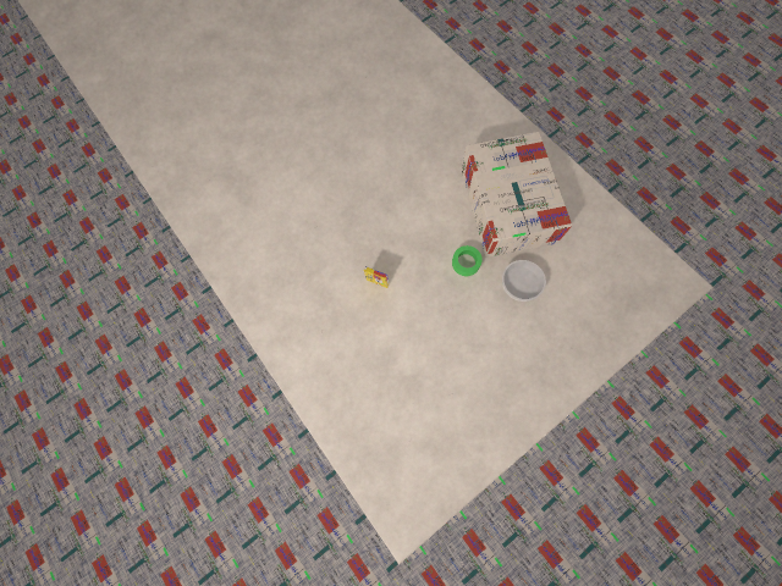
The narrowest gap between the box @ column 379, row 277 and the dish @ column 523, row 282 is 19 cm.
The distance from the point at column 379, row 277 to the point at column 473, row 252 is 17 cm.
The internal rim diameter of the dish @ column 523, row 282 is 7 cm.
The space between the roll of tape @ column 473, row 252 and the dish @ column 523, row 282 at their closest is 4 cm.
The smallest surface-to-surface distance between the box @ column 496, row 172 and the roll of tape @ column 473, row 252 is 1 cm.
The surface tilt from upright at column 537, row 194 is 90 degrees.
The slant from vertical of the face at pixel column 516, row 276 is 89 degrees.
